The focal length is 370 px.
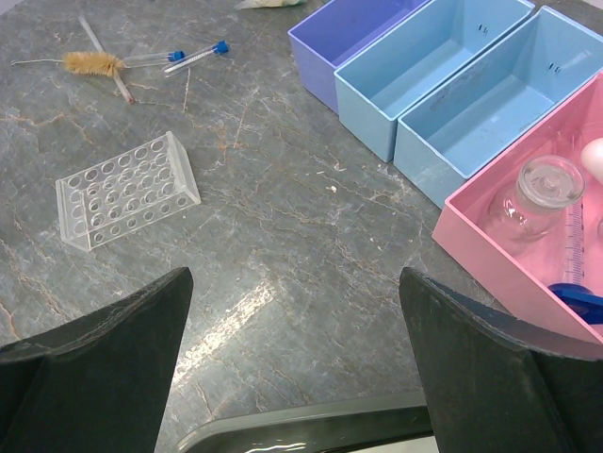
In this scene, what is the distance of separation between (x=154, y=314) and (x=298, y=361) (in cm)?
21.8

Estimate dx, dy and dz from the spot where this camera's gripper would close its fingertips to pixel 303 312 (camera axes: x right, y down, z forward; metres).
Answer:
(0.005, 0.054, 0.174)

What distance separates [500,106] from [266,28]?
29.4 cm

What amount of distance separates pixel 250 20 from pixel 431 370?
489 millimetres

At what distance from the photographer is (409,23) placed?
0.34 metres

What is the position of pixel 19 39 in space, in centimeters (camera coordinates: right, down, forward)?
(-41.8, -28.0, 54.4)

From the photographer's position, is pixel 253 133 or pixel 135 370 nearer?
pixel 135 370

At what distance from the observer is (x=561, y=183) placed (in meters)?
0.24

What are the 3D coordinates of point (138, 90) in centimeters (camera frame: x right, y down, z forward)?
(-20.3, -17.3, 46.1)

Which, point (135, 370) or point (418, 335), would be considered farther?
point (418, 335)

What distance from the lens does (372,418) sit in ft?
0.86

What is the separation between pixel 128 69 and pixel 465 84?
1.347 ft

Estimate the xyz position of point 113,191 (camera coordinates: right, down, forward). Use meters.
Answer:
(-0.192, -0.037, 0.377)

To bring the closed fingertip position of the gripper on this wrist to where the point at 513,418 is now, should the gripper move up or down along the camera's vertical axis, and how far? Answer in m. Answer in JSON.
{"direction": "down", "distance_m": 0.017}

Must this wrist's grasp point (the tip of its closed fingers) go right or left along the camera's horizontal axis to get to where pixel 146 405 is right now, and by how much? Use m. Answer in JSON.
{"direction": "left", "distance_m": 0.043}

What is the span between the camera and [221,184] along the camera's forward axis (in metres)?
0.39

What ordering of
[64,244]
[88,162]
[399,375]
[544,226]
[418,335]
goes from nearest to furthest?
[418,335] < [544,226] < [399,375] < [64,244] < [88,162]

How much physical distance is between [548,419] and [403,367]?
0.25m

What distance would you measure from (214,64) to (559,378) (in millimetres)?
480

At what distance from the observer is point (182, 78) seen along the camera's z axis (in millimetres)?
456

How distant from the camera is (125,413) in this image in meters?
0.09

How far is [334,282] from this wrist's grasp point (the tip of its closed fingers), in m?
0.18

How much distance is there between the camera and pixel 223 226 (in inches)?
14.49

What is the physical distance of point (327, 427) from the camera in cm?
27.2

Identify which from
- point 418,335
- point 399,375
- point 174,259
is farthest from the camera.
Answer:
point 174,259

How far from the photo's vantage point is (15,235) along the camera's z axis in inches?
16.03

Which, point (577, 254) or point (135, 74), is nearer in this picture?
point (577, 254)
